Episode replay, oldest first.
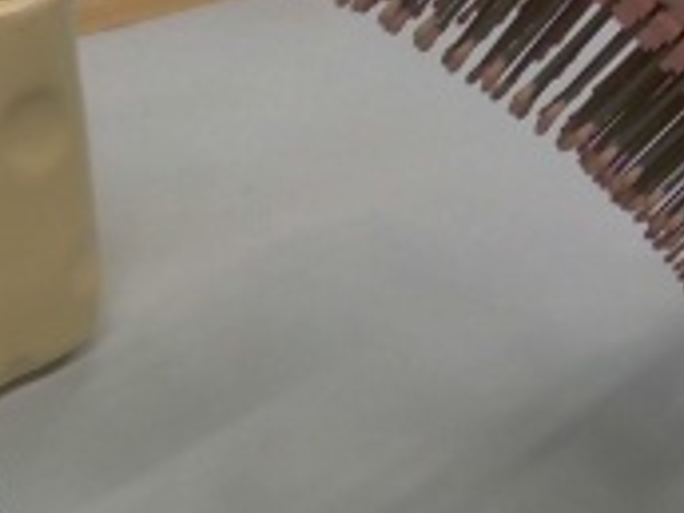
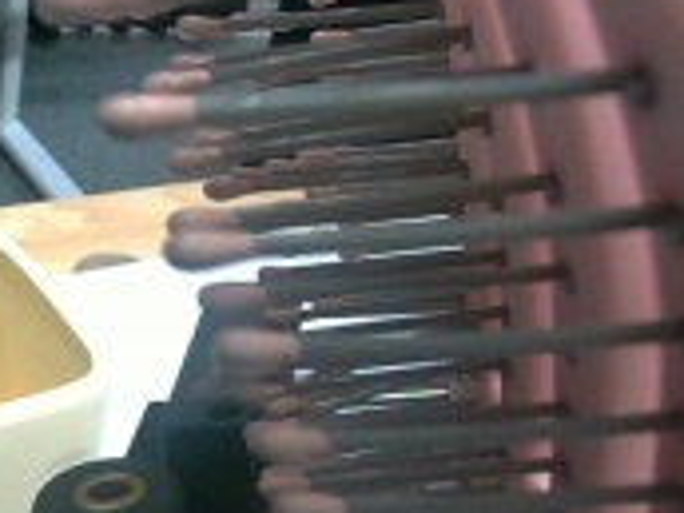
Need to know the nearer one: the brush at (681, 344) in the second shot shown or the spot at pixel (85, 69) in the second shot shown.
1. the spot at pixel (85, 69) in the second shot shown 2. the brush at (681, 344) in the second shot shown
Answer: 2
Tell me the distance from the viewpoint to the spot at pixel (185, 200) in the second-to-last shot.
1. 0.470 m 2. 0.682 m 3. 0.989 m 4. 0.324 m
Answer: 4
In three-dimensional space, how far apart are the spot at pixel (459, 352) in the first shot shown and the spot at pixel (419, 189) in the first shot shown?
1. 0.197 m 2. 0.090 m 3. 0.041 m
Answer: 2
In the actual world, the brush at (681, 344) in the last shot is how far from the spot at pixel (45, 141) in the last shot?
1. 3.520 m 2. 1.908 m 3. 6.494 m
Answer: 2
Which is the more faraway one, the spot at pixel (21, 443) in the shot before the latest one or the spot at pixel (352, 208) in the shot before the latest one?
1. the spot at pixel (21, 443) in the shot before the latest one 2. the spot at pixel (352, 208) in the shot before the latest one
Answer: 2
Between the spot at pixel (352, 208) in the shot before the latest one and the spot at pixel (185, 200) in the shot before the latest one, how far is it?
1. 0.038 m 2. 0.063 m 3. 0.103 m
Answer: 2
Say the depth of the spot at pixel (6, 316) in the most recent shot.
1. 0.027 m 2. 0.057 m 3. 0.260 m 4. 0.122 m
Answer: 3
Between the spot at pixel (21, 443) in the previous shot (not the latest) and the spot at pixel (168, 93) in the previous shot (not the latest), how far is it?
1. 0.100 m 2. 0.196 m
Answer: 2
